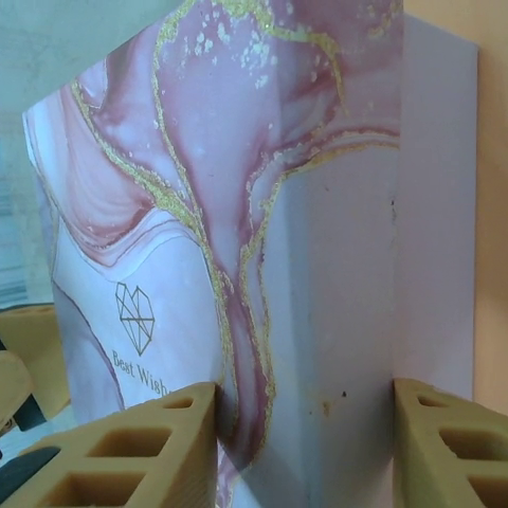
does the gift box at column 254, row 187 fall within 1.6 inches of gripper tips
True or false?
False
